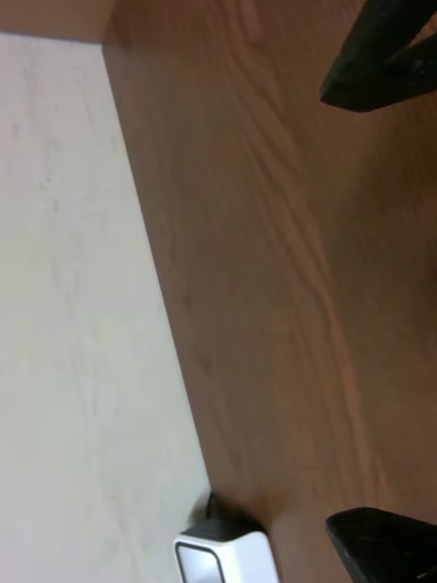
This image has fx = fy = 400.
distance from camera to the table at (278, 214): 36.1 cm
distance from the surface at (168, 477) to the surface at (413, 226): 47.3 cm
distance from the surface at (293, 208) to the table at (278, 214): 2.0 cm
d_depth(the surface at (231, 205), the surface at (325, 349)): 8.2 cm
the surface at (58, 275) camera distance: 53.8 cm
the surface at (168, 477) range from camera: 55.2 cm
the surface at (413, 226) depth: 25.5 cm
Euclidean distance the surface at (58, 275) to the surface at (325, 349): 37.7 cm
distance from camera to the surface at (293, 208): 34.3 cm
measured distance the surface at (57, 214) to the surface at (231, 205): 27.4 cm
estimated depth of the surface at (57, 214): 55.4 cm
